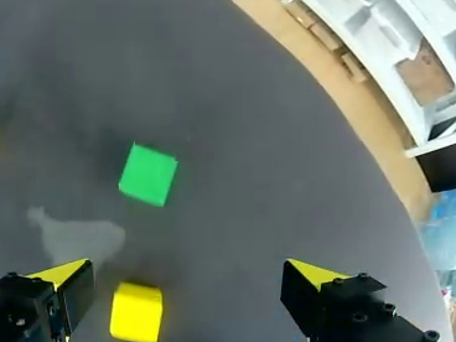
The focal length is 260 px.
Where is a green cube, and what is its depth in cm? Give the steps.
Position in the image: (146, 180)
Opposite edges: (125, 167), (171, 183)
Span in the image = sqrt((171 - 125)**2 + (183 - 167)**2) = 49 px
Real span ~ 3.0 cm
Depth = focal length * real span / span in the image = 260 * 3.0 / 49 = 15.9 cm
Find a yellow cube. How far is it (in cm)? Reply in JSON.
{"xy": [135, 317], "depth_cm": 13.9}
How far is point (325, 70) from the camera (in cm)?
112.2
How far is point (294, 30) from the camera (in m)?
1.137
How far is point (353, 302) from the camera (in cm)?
6.2
